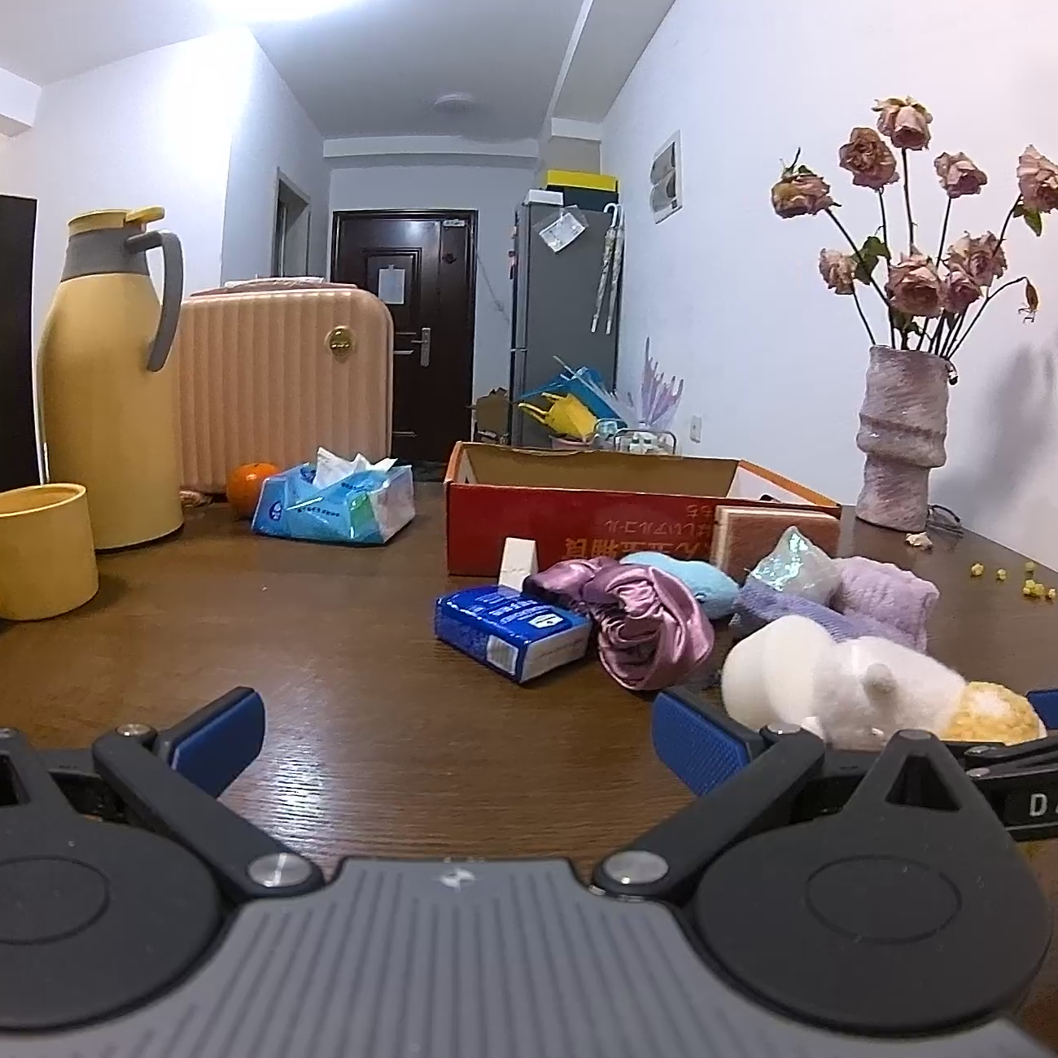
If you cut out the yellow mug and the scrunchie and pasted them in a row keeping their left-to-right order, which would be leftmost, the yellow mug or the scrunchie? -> The yellow mug
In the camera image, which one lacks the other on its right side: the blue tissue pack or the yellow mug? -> The blue tissue pack
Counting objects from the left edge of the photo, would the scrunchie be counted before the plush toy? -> Yes
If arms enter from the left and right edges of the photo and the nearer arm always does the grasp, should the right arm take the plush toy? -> Yes
